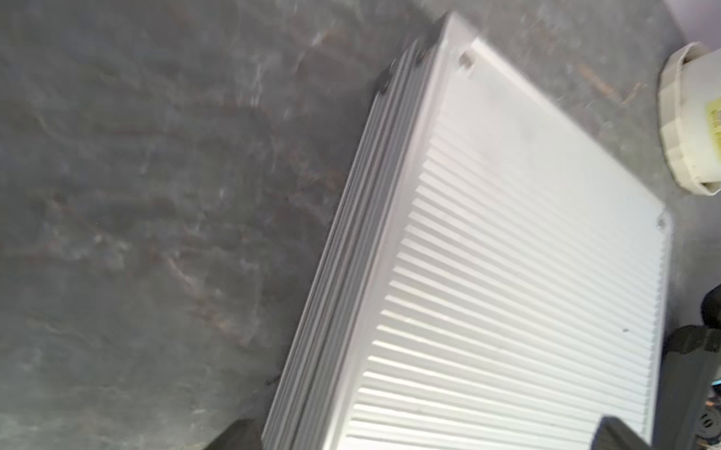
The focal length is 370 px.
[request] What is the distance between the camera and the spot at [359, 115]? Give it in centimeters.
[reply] Roughly 20.1 centimeters
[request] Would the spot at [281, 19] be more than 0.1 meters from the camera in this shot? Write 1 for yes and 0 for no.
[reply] 1
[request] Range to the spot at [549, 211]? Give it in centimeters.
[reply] Roughly 17.5 centimeters
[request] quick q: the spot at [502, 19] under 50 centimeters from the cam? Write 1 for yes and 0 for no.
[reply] 1
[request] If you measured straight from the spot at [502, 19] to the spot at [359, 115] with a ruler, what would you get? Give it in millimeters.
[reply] Roughly 143 millimeters
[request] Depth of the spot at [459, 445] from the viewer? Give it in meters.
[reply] Roughly 0.146 meters
